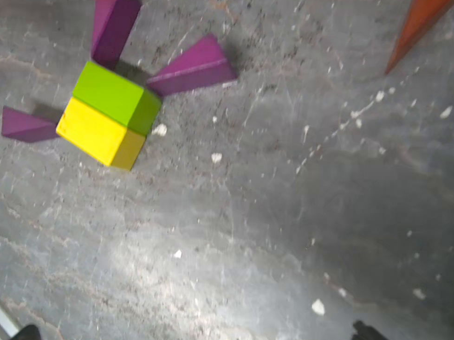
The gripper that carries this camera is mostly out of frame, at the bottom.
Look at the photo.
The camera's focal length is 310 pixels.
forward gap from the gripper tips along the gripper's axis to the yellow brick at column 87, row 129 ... 15.6 centimetres
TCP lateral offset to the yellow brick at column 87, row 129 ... left: 8.9 centimetres
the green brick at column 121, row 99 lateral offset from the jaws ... left: 6.1 centimetres
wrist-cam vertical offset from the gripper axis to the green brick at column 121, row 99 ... up: 2.3 centimetres
